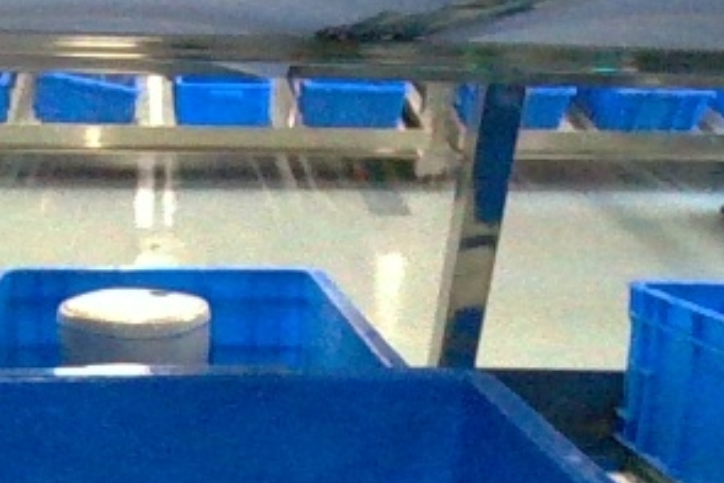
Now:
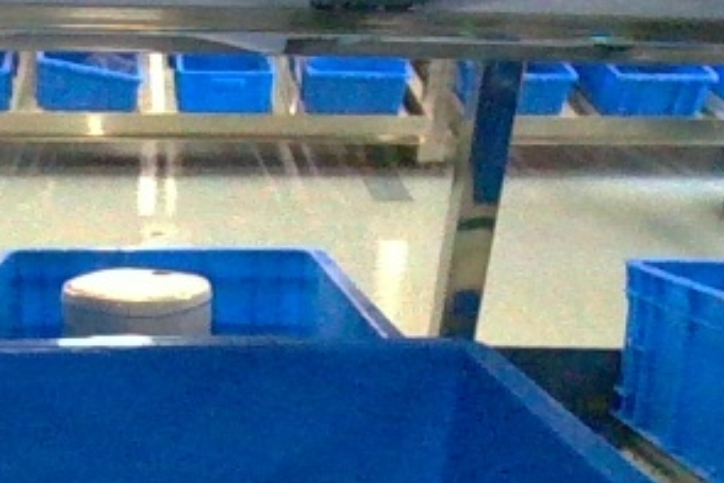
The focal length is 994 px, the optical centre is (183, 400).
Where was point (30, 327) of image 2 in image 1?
[27, 348]
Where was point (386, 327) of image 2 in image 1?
[388, 354]
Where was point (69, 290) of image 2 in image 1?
[66, 311]
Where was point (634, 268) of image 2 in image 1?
[638, 290]
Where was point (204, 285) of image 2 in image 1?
[203, 306]
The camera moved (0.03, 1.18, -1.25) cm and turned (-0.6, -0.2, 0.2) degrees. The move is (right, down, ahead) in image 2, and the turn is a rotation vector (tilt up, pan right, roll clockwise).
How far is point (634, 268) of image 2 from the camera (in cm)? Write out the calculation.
Match in image 1: (638, 290)
Lens distortion: small
With the camera's turn undone = (638, 290) rotated by (0.6, 0.2, -0.2) degrees = (642, 278)
Parallax in y = 278 - 268 = 10 px
Pixels from centre = 278 - 400 = -122 px
Depth = (focal length · move down - pixels from centre · move ahead) / parallax = (994 · 1.18 - (-122) · (-1.25)) / 10 = (1172.92 - 152.5) / 10 = 1020.42 / 10 = 102.0 cm
